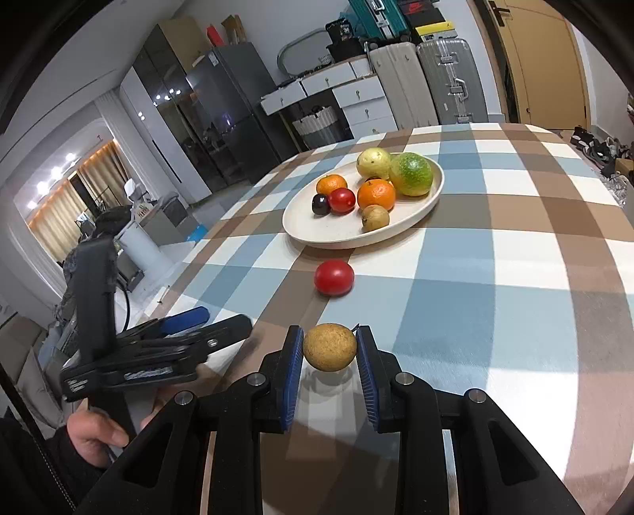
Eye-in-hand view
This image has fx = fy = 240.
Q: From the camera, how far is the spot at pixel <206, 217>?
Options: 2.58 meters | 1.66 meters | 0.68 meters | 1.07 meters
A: 2.58 meters
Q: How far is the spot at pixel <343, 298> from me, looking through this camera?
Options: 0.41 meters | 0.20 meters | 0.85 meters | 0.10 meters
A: 0.20 meters
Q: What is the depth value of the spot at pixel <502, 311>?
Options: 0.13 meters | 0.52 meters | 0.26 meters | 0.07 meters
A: 0.13 meters
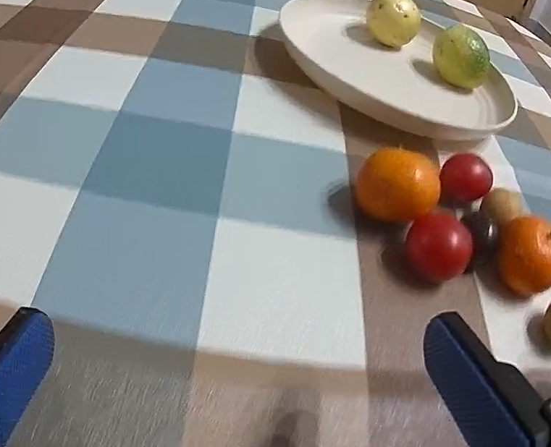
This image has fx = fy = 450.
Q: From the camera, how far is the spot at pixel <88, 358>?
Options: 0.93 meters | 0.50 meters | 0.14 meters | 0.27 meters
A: 0.14 meters
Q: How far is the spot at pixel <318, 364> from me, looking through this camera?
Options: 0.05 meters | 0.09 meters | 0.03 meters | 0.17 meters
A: 0.17 meters
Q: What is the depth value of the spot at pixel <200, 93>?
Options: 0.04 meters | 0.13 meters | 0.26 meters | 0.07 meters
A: 0.26 meters
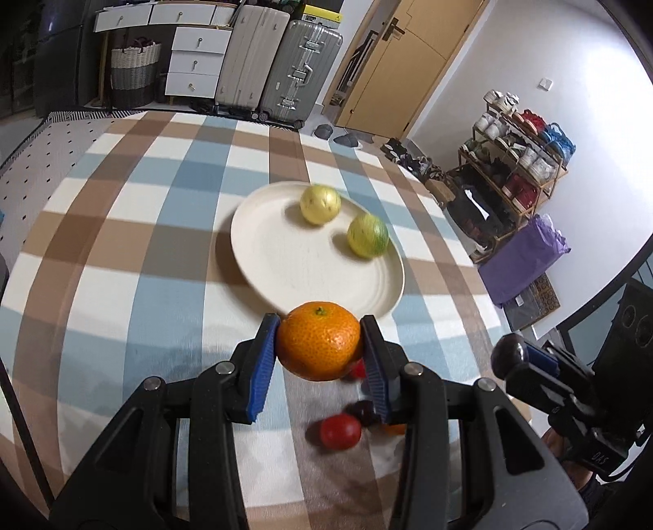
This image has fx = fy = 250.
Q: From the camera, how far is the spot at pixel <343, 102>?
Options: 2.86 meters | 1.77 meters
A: 1.77 meters
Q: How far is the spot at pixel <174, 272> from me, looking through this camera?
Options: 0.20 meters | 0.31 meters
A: 0.20 meters
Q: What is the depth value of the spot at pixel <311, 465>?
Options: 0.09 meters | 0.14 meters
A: 0.14 meters
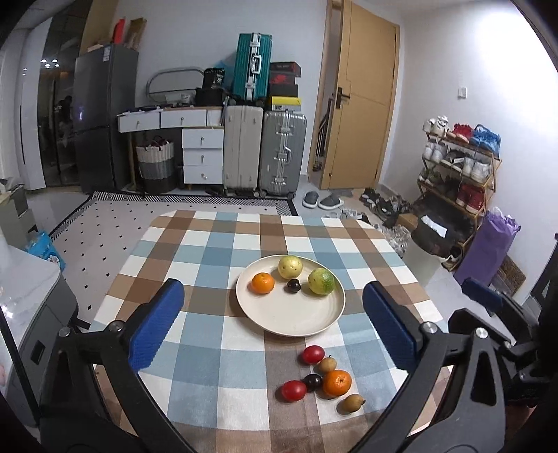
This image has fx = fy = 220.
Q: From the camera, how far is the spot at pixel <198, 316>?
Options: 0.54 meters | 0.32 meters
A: 0.32 meters
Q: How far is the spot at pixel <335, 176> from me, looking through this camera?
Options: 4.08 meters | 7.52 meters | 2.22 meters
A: 2.22 meters
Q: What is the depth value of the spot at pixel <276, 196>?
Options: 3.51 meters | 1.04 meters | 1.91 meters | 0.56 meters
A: 1.91 meters
